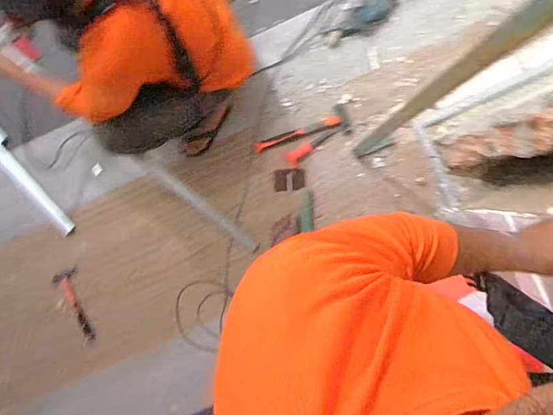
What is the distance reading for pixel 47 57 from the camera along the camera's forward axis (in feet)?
4.22

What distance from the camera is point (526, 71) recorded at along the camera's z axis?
1388mm

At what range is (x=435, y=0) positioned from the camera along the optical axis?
1.38 meters

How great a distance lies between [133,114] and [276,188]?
57.8cm

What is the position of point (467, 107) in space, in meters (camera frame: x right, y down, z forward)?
(0.692, -0.362, 1.419)

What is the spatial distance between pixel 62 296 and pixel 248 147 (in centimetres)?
92.3

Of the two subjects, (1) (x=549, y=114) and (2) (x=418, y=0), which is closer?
(1) (x=549, y=114)

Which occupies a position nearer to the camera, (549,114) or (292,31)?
(549,114)

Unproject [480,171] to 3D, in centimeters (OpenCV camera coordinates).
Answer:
(72.7, -13.0, 140.2)

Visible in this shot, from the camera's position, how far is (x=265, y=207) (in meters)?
1.49

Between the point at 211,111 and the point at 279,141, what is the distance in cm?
28.0

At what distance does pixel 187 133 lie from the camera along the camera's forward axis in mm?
1353

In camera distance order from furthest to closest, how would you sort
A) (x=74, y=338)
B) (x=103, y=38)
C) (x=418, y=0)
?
(x=74, y=338)
(x=418, y=0)
(x=103, y=38)

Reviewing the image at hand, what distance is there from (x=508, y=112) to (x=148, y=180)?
44.73 inches

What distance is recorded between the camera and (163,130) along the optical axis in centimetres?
128.1

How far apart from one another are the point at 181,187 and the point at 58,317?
2.309 feet

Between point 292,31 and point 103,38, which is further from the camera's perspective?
point 292,31

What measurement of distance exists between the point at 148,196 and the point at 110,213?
0.17 m

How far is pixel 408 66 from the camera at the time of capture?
1444mm

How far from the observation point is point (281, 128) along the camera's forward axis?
1455mm

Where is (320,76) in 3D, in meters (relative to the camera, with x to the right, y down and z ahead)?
(0.166, -0.491, 1.446)

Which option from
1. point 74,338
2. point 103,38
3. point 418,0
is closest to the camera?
point 103,38

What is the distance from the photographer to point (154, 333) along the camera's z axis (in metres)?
1.53
